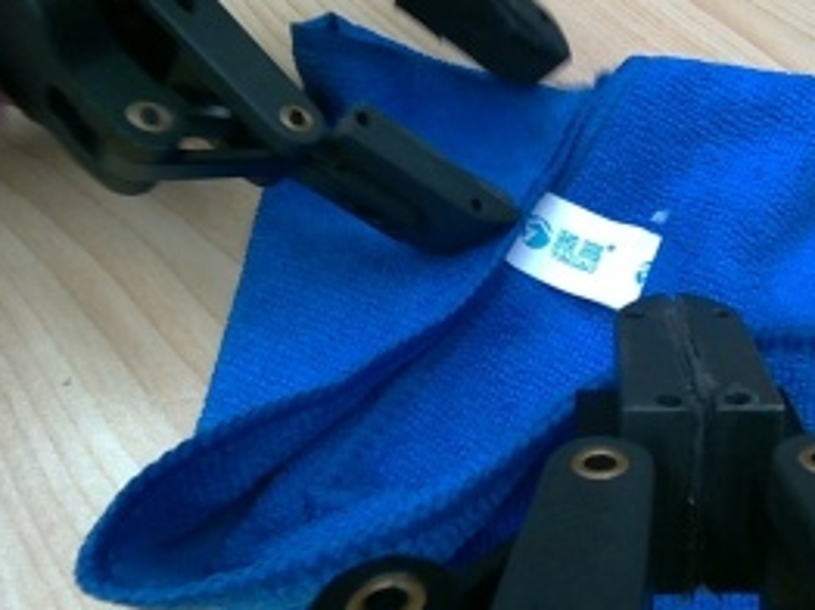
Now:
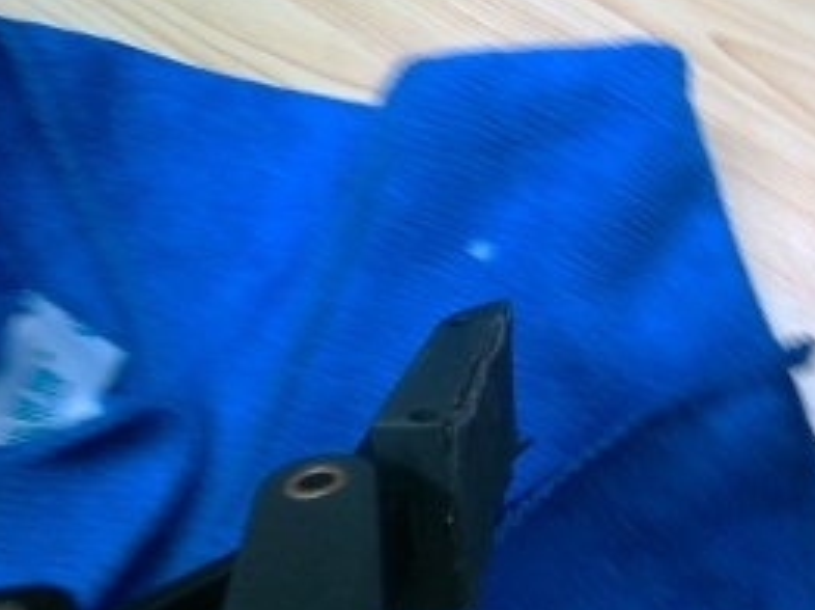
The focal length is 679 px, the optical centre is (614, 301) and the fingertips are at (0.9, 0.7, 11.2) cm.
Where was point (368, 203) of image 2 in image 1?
[581, 162]
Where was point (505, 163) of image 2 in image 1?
[690, 150]
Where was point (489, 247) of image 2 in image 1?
[668, 212]
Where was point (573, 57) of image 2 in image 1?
[757, 76]
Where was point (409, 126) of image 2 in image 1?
[623, 107]
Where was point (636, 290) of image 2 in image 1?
[776, 266]
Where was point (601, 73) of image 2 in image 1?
[778, 93]
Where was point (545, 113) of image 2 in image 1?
[728, 117]
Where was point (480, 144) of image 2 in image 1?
[674, 132]
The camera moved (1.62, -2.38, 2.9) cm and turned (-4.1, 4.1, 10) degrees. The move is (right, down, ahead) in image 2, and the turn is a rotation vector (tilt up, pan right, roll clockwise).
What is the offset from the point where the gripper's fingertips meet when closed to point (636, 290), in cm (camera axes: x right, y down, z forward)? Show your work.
Same point in image 1: (776, 266)
Lens distortion: small
With the camera's turn undone = (776, 266) rotated by (4.1, -4.1, -10) degrees = (714, 195)
Disparity in y = 195 - 290 = -95 px
Pixels from centre = 195 - 301 = -106 px
Depth = (focal length * move down - pixels from centre * move ahead) / disparity = (679 * (-2.38) - (-106) * 2.9) / (-95) = (-1616.02 - (-307.4)) / (-95) = -1308.62 / (-95) = 13.8 cm
Right of the camera = (x - centre x) * depth / focal length = (636 - 614) * 13.8 / 679 = 0.4 cm
Down from the camera = (y - centre y) * depth / focal length = (290 - 301) * 13.8 / 679 = -0.2 cm
From the fingertips = (right, down, depth) - fingertips = (0.4, -0.2, 13.8) - (0.9, 0.7, 11.2) = (-0.5, -0.9, 2.6) cm
Would closing now pinch that exact spot? no
